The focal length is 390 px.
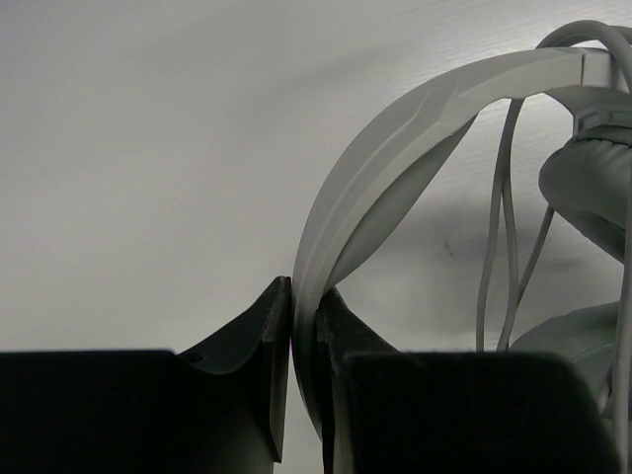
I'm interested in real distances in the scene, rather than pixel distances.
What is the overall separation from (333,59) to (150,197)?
0.185 m

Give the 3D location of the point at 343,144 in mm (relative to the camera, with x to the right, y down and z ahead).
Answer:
(18, -73, 287)

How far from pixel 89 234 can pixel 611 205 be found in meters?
0.368

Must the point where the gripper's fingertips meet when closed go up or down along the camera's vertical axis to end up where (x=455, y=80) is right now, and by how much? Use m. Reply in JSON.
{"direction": "up", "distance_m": 0.062}

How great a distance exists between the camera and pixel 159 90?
0.316m

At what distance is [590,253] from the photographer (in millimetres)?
258

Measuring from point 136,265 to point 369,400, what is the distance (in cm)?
34.0

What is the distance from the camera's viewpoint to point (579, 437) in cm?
3.0

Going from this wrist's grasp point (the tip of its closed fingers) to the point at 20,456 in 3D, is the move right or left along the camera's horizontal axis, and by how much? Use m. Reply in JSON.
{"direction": "left", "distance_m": 0.017}

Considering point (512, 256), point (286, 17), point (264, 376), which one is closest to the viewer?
point (264, 376)

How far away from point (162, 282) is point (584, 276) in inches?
12.61

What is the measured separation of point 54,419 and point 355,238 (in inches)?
3.84

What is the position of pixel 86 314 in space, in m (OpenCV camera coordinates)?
(-0.210, 0.065, 0.346)

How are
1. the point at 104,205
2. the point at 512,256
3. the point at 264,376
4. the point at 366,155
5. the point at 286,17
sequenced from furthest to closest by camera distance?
1. the point at 104,205
2. the point at 286,17
3. the point at 512,256
4. the point at 366,155
5. the point at 264,376

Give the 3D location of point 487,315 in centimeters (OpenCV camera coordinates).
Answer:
(12.0, 5.2, 27.4)

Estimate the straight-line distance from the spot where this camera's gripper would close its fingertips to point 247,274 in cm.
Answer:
17.0

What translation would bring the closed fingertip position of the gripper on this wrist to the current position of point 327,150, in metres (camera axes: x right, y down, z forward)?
(0.012, -0.085, 0.141)

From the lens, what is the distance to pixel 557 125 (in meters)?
0.256

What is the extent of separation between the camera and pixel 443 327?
0.281 m

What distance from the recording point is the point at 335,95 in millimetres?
286

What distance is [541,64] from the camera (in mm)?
103

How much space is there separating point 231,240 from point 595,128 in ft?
0.813

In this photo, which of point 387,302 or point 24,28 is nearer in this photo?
point 387,302

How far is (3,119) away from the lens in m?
0.350

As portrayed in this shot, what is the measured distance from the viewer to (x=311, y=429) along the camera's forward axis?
12.16 inches

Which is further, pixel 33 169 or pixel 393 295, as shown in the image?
pixel 33 169

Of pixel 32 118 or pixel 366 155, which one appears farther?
pixel 32 118
